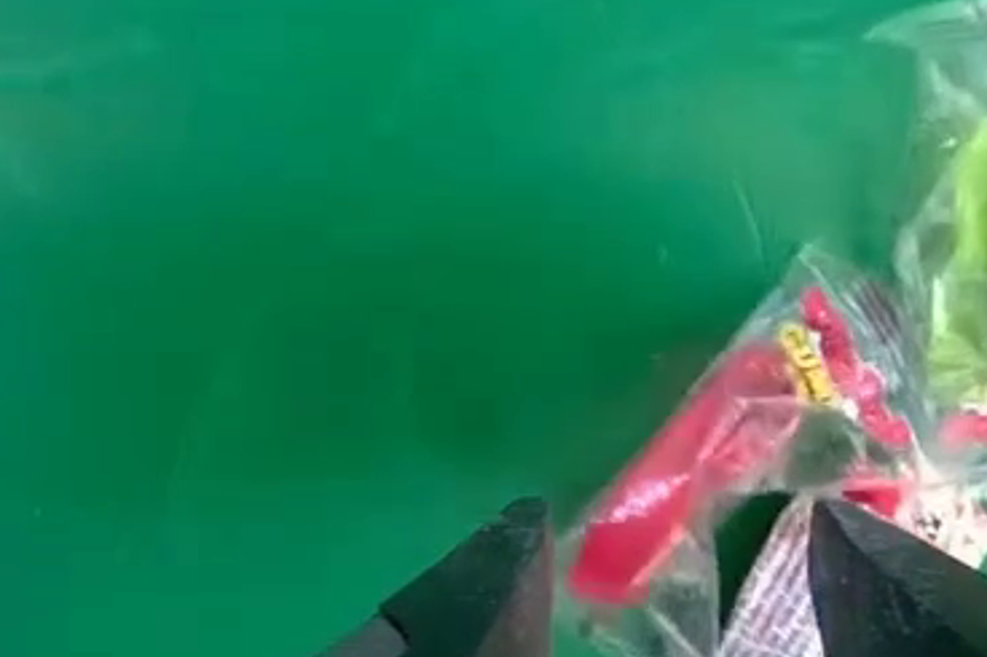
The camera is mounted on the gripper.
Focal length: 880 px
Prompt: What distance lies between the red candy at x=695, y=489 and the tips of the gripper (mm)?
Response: 14 millimetres

